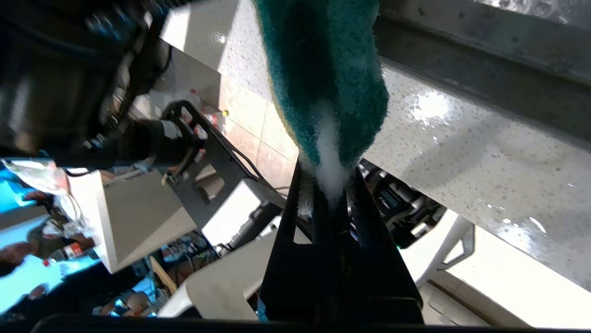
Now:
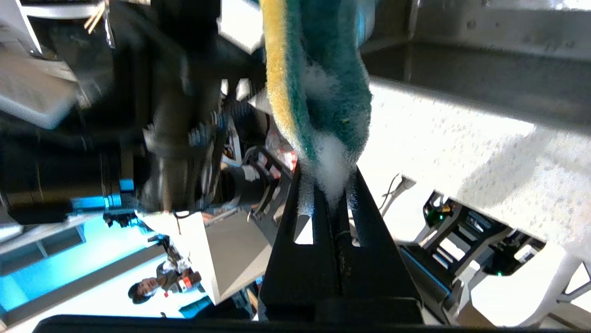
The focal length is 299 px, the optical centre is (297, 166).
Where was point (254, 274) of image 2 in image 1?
[160, 240]
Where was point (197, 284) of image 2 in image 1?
[89, 250]
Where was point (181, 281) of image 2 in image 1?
[67, 247]
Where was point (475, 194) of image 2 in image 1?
[421, 174]
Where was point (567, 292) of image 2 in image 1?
[445, 262]
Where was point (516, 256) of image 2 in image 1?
[412, 232]
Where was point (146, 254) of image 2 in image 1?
[20, 214]
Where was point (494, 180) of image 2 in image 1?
[442, 162]
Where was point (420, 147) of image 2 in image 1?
hidden
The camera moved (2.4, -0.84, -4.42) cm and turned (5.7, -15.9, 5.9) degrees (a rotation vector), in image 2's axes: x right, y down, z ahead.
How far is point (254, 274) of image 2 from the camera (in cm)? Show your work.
Same point in image 1: (160, 240)
Lens distortion: small
Corrected for the turn = (160, 240) rotated by (-5.7, 15.9, -5.9) degrees = (258, 274)
Parallax in x = 258 − 254 = 4 px, too small to triangulate
Depth by eye ≈ 174.1 cm
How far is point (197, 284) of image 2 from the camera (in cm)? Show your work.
Same point in image 1: (89, 250)
Lens distortion: small
Corrected for the turn = (89, 250) rotated by (-5.7, 15.9, -5.9) degrees = (199, 285)
Parallax in x = 199 − 197 = 2 px, too small to triangulate
Depth by eye ≈ 168.7 cm
